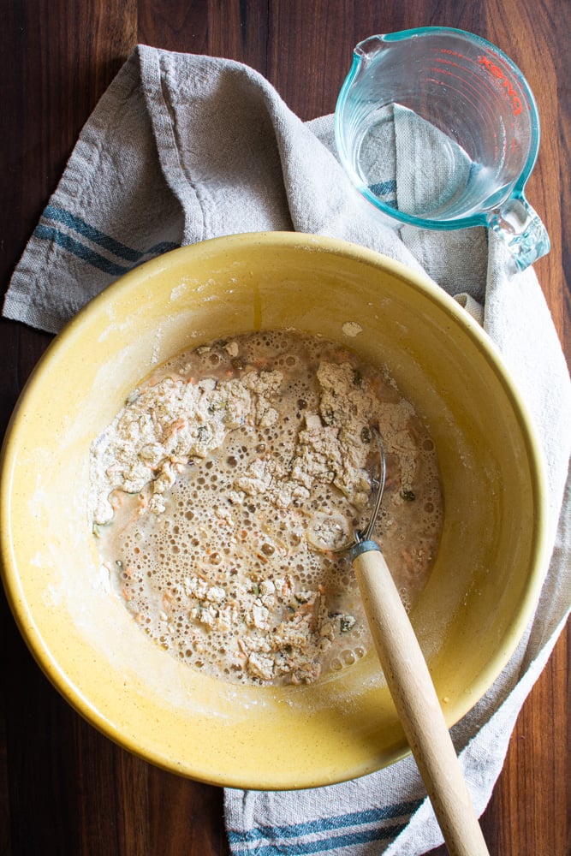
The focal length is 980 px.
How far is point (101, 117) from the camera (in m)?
0.59
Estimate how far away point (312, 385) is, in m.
0.59
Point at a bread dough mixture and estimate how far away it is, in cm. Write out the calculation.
Location: (262, 502)
Edges: (177, 656), (344, 351)
Size in the image = √((344 − 177)² + (656 − 351)²) = 348 px
Real size ≈ 20.5 cm
Distance = focal length × real size / size in the image = 980 × 20.5 / 348 = 57.7 cm
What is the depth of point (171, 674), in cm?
56.5
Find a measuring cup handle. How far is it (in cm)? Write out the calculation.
Location: (520, 231)
Edges: (505, 203), (536, 260)
Size in the image = √((536 − 505)² + (260 − 203)²) = 65 px
Real size ≈ 3.7 cm
Distance = focal length × real size / size in the image = 980 × 3.7 / 65 = 55.8 cm
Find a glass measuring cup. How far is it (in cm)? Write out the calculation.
Location: (443, 134)
Edges: (362, 42), (544, 254)
Size in the image = √((544 − 362)² + (254 − 42)²) = 279 px
Real size ≈ 16.8 cm
Distance = focal length × real size / size in the image = 980 × 16.8 / 279 = 59.0 cm
